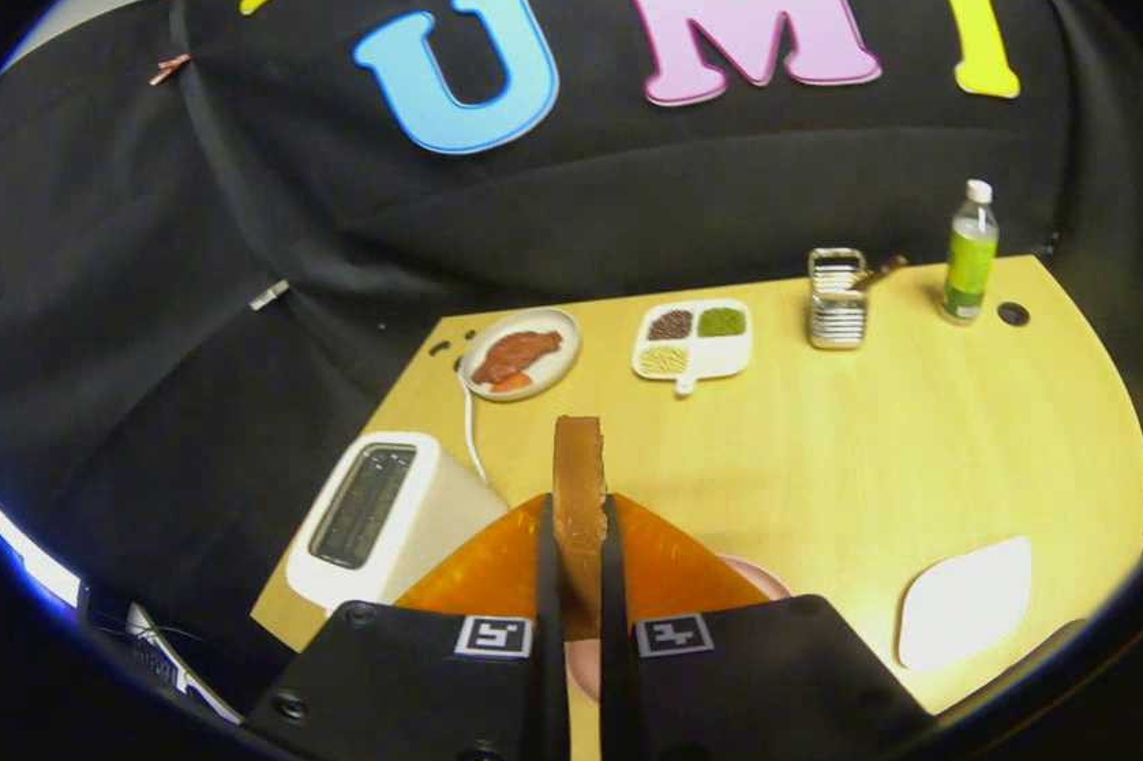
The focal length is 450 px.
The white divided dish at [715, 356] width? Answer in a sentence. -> It measures about 15.6 centimeters.
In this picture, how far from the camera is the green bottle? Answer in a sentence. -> The camera is 41.5 centimeters from the green bottle.
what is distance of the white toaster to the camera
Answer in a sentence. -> It's about 29.6 centimeters away.
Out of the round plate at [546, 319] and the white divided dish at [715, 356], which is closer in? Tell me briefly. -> The white divided dish, by the look of it.
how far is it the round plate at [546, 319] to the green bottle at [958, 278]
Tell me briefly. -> About 62.2 centimeters, straight-line.
